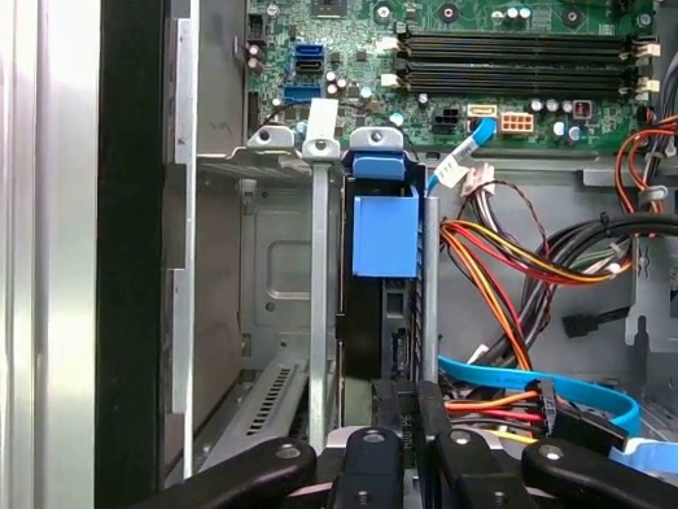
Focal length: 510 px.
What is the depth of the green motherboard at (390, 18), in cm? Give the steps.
Actual span ≈ 24.3 cm
Edges: (249, 18), (652, 18)
Span in pixels = 652 - 249 = 403 px
Depth = focal length · actual span / span in pixels = 510 · 24.3 / 403 = 30.8 cm
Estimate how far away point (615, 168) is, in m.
0.298
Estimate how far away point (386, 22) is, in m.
0.308
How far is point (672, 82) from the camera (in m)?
0.301
